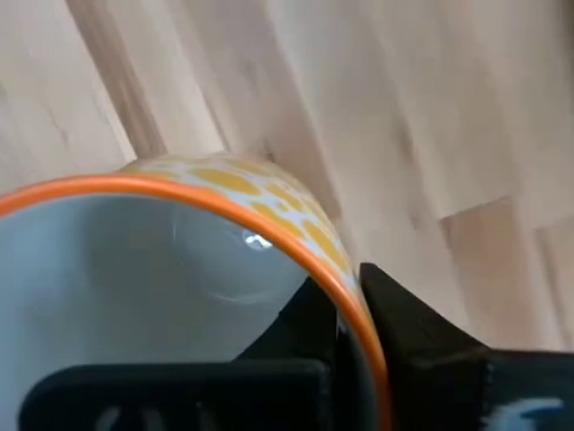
Prompt: Now determine: the surface at (362, 271) or the surface at (549, 272), which is farther from the camera?
Response: The surface at (549, 272)

Prompt: What's the camera's distance to the surface at (322, 32)? Roughly is fine.
Response: Around 18 centimetres

Prompt: Range to the surface at (285, 157)? Roughly is fine.
Response: Around 19 centimetres

Prompt: Is distance camera to the surface at (364, 177) smaller than 7.7 centimetres?
Response: No

